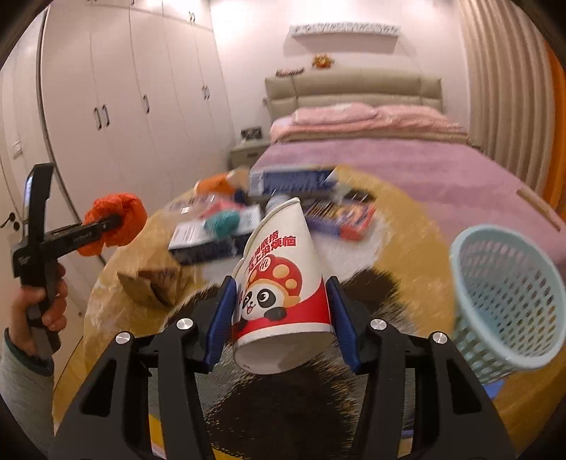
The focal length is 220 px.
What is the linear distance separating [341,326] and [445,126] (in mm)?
2005

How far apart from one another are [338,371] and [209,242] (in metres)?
0.209

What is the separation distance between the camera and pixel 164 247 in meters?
0.338

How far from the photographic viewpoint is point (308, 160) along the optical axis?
1.147 meters

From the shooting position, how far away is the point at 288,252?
0.105 metres

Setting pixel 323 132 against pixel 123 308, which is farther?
pixel 323 132

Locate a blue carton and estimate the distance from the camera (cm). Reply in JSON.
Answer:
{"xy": [293, 180], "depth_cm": 30.8}

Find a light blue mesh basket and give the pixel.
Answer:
(509, 301)

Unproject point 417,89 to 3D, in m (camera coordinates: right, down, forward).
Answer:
(1.398, -1.467, 1.589)

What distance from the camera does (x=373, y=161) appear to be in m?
1.036

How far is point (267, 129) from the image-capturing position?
92.15 inches

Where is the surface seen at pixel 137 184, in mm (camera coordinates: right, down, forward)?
(-868, -274, 1068)

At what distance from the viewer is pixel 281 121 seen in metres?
1.689

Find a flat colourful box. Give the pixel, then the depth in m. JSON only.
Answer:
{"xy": [339, 216], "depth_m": 0.287}

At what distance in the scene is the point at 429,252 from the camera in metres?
0.222

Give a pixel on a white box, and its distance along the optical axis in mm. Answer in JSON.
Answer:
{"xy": [212, 237], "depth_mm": 271}

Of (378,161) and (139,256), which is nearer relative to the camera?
(139,256)

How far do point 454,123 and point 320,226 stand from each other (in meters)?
1.990

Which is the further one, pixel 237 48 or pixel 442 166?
pixel 237 48

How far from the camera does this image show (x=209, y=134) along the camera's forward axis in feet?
6.098

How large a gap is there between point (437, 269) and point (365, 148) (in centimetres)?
121.6

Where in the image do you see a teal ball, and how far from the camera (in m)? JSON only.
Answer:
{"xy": [221, 220], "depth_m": 0.246}
